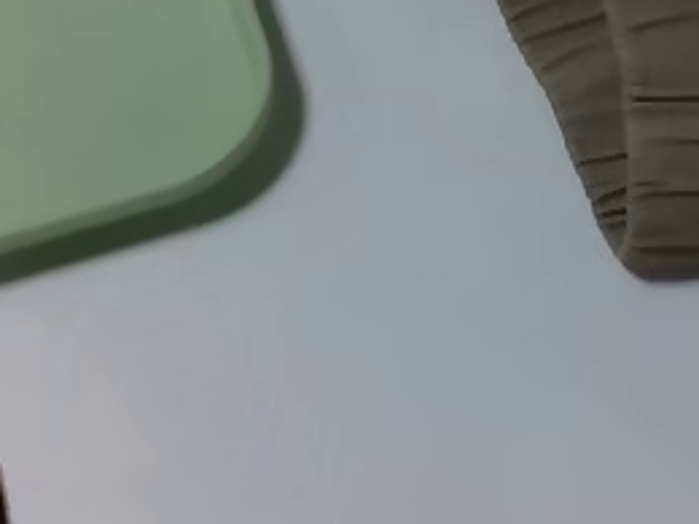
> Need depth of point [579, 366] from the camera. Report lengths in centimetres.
37.1cm
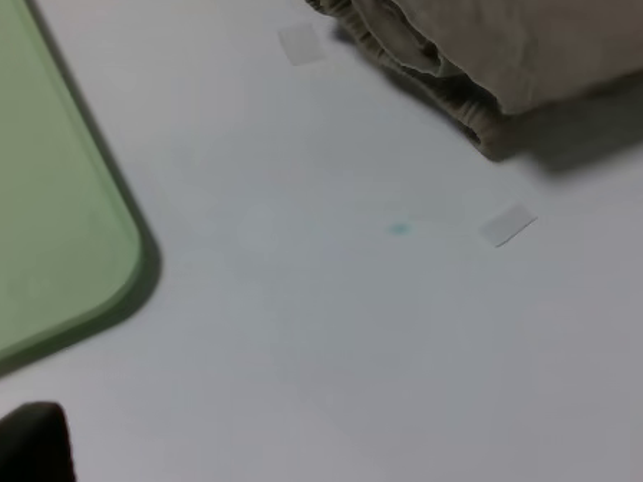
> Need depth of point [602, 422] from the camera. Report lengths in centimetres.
35.4cm
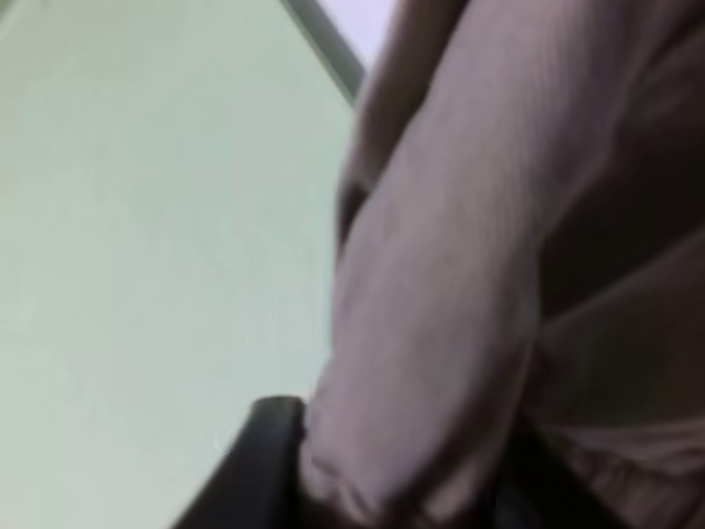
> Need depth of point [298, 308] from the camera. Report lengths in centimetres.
34.7cm
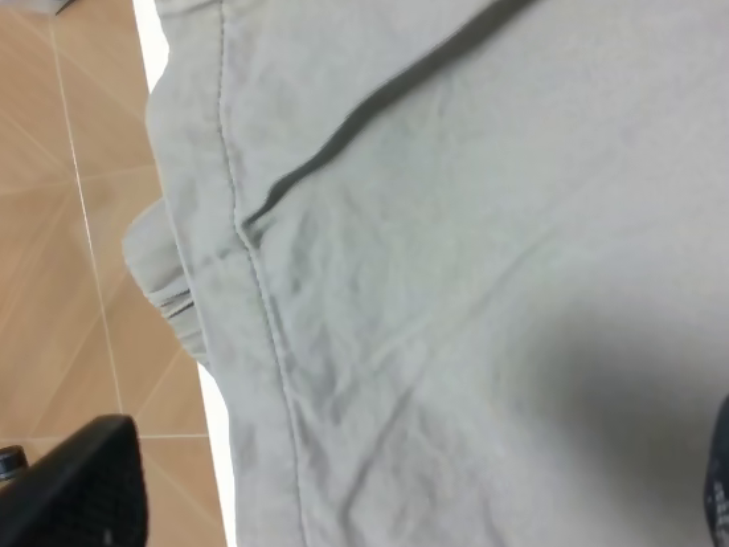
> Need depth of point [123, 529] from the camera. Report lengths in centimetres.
10.5cm
